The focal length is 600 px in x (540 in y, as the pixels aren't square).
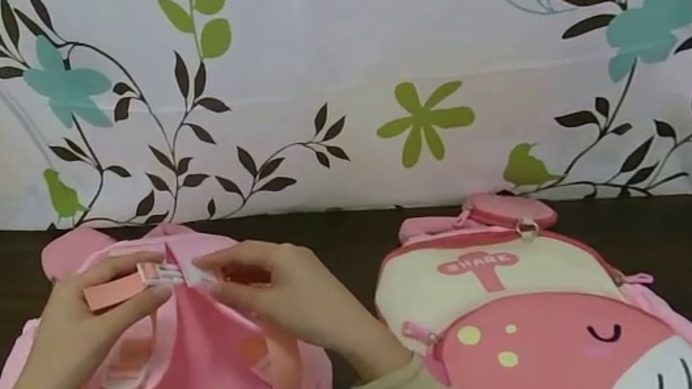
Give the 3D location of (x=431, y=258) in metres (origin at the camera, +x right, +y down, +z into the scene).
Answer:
(0.085, 0.073, 0.670)

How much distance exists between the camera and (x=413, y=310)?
1.985ft

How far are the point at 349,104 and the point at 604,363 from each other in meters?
0.325

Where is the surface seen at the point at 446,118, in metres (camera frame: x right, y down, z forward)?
(0.103, -0.090, 0.670)

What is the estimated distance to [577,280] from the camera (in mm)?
636

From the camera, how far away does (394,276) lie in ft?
2.122

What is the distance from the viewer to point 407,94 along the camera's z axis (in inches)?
24.85

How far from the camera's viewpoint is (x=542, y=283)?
0.638 m

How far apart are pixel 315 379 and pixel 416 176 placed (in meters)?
0.308

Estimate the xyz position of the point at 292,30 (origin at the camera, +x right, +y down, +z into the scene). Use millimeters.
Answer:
(-47, -165, 536)

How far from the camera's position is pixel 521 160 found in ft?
2.444

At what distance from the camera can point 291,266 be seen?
456 millimetres

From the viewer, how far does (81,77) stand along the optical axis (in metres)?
0.558

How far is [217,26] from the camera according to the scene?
0.519m
